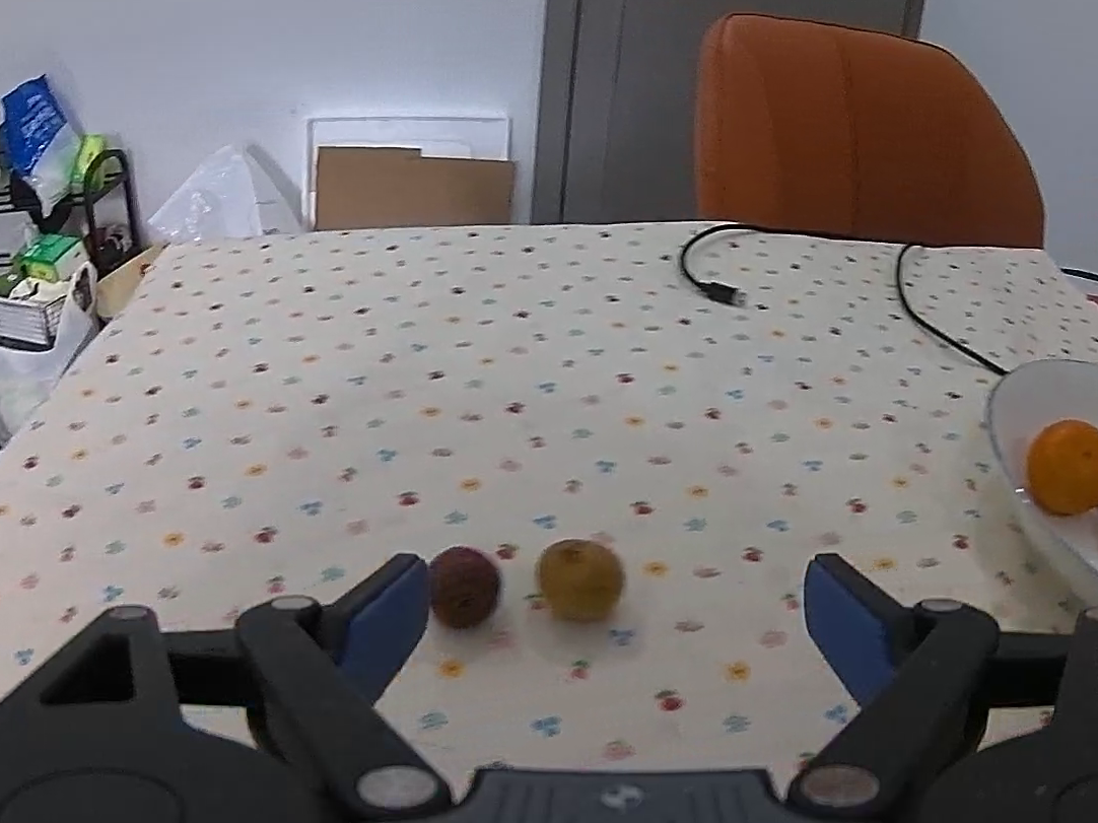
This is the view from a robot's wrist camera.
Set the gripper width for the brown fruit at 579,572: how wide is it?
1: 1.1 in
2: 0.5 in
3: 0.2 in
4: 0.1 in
1

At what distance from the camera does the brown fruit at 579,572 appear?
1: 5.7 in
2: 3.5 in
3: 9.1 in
3

